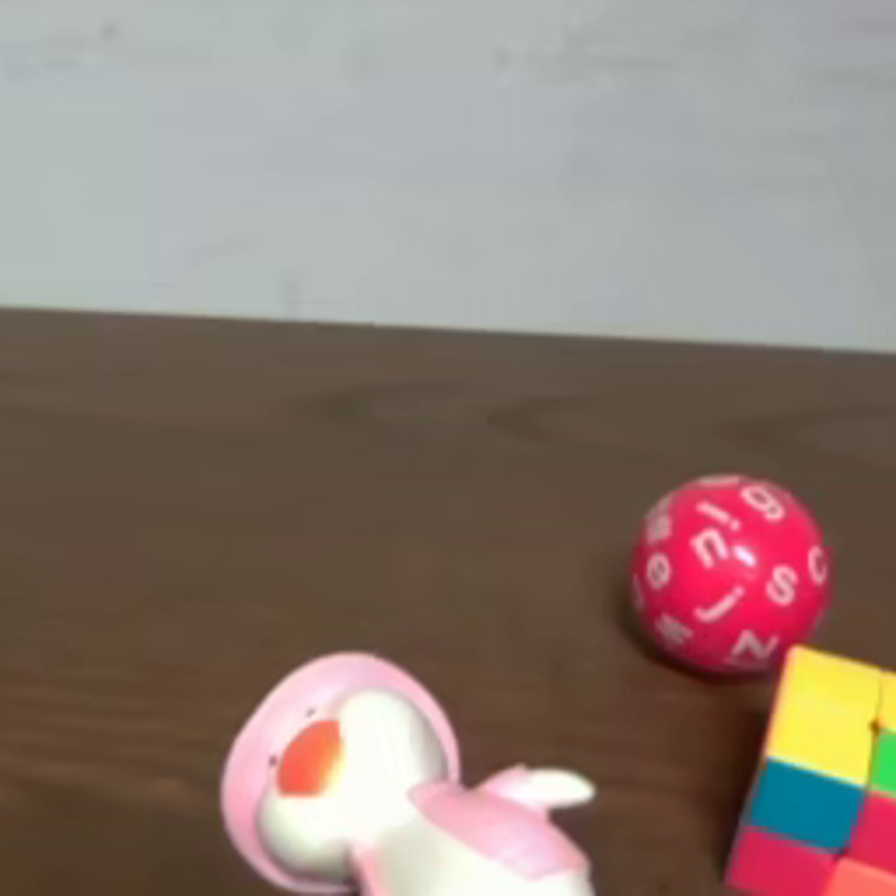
**Question:** Measuring distance in pixels from the image's bottom edge, which of the red toy or the colour cube seen at (852, 838) is closer?
**Answer:** the colour cube

**Question:** A scanner reads this picture one horizontal line at a time, beginning with the bottom line. Which of the colour cube seen at (852, 838) or the red toy does it reach first?
**Answer:** the colour cube

